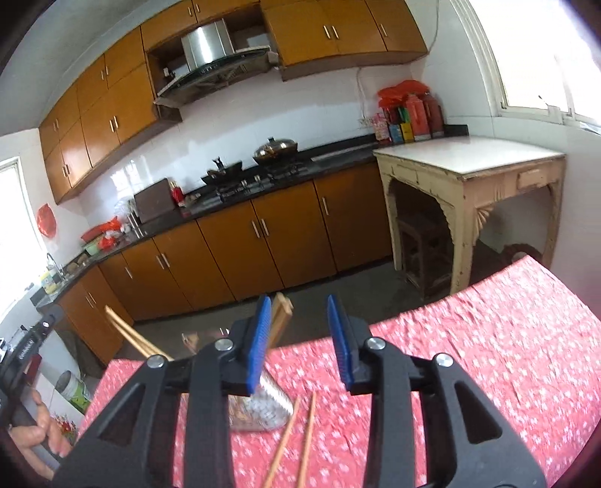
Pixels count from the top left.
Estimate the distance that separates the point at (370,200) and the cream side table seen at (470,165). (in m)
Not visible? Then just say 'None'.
approx 0.82 m

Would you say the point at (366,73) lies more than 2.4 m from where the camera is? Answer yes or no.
no

